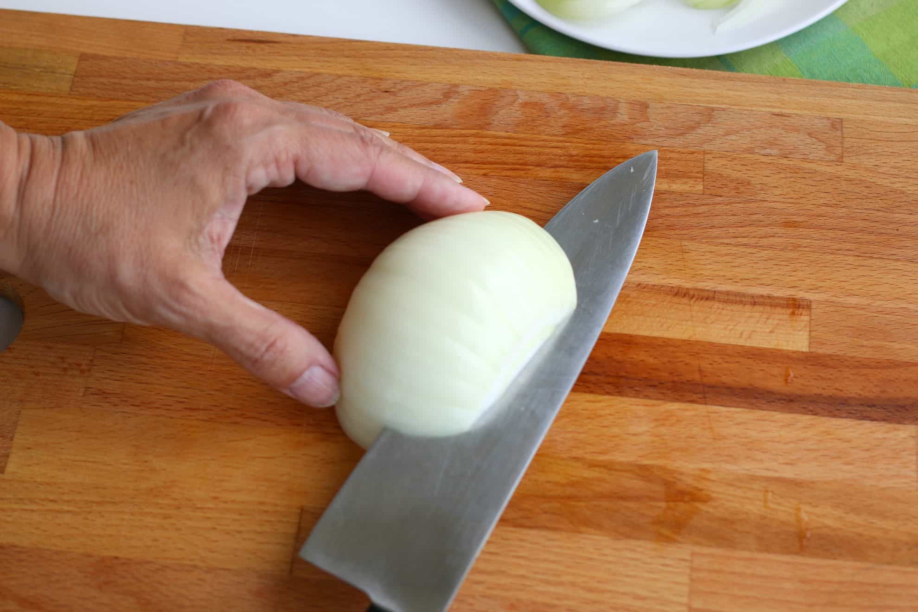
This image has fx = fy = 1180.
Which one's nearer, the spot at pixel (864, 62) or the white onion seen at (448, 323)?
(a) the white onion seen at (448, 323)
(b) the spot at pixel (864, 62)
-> a
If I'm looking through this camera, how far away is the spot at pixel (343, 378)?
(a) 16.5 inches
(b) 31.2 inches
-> a
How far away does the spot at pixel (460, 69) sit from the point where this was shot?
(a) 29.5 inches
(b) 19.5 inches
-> b
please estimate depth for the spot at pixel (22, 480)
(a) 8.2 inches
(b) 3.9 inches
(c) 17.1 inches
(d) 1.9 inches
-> c
